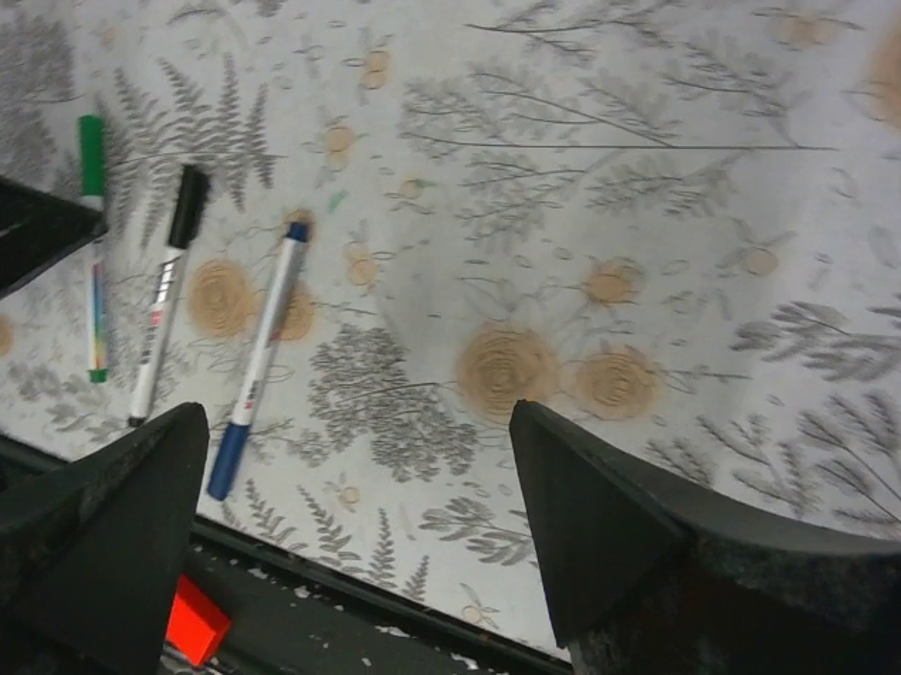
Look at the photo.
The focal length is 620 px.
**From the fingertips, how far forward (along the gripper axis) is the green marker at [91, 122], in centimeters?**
About 22.2 centimeters, forward only.

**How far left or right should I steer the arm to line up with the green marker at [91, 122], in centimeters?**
About 14.6 centimeters to the left, I think.

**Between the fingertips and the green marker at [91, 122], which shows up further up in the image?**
In the image, the green marker at [91, 122] appears further up.

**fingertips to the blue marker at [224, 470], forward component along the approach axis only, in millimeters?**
It's 63 millimeters.

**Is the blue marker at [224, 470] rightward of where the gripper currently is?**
no

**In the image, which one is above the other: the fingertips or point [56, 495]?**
The fingertips appear above point [56, 495] in the image.

